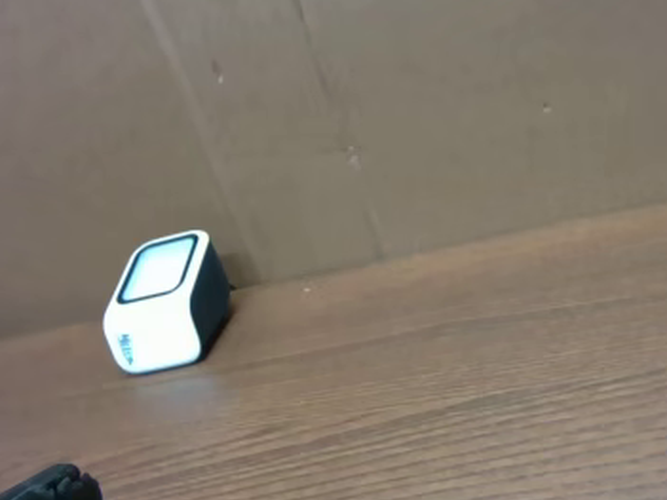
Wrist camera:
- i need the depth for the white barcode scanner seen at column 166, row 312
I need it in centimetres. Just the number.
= 55
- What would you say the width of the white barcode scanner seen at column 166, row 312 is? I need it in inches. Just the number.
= 5
